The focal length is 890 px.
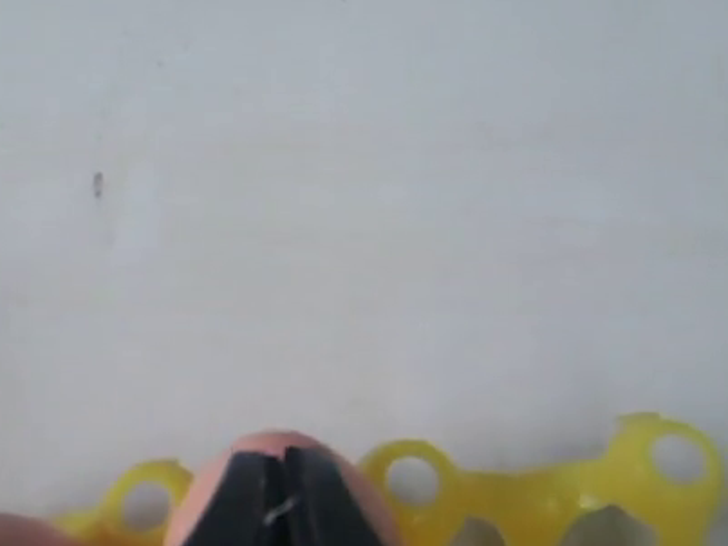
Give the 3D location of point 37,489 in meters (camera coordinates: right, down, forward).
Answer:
(-0.075, 0.050, 0.200)

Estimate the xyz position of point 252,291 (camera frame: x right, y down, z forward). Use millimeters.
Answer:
(-28, 5, 221)

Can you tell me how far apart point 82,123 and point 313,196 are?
0.224 feet

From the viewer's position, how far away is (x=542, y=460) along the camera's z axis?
0.205 meters

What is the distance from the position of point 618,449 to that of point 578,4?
127 mm

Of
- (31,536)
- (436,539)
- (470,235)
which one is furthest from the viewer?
(470,235)

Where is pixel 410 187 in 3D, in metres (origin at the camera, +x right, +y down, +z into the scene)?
(0.012, -0.022, 0.234)

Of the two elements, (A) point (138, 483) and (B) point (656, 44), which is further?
(B) point (656, 44)

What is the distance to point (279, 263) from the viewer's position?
0.225m

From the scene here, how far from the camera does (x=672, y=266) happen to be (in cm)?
22.6

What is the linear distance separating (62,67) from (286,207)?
0.080 m

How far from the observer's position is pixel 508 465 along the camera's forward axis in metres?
0.204

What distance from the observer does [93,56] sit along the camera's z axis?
0.821 feet

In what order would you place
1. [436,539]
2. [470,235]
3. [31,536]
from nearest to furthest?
1. [31,536]
2. [436,539]
3. [470,235]

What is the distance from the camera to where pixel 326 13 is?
0.844 feet

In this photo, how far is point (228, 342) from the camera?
0.215 metres

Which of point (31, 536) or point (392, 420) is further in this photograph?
point (392, 420)

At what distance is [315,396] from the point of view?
0.690 ft

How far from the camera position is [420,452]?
8.04 inches

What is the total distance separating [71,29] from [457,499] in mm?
170

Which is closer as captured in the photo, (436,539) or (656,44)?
(436,539)

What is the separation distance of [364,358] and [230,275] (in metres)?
0.040
